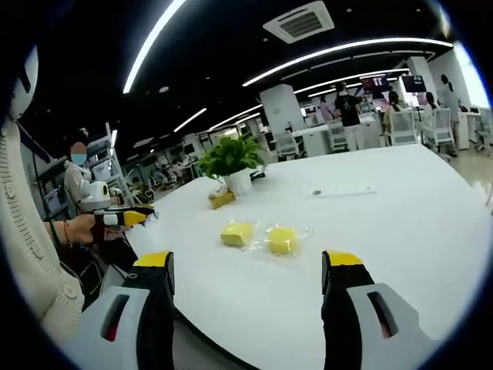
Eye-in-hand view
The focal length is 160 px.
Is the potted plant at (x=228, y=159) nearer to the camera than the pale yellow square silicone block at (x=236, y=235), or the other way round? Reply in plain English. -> Between the pale yellow square silicone block at (x=236, y=235) and the potted plant at (x=228, y=159), the one more in the foreground is the pale yellow square silicone block.
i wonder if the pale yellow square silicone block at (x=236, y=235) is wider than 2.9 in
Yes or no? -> Yes.
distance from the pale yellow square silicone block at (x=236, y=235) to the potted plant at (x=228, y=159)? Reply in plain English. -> The segment joining the pale yellow square silicone block at (x=236, y=235) and the potted plant at (x=228, y=159) has a length of 41.9 cm.
